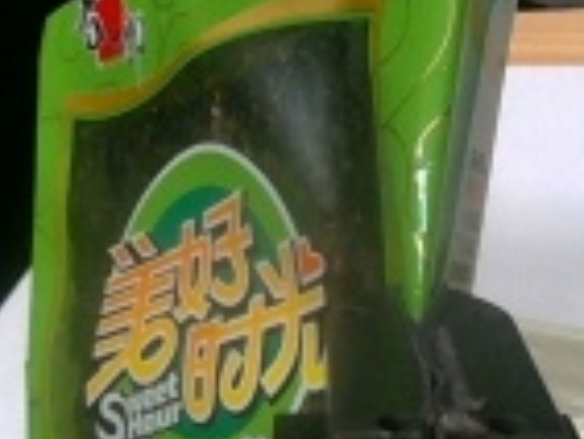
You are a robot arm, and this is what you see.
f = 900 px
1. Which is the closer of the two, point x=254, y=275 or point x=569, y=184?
Point x=254, y=275
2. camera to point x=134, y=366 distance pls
About 167 mm
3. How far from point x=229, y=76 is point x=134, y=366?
About 56 mm
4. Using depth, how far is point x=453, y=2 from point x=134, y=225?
About 91 mm
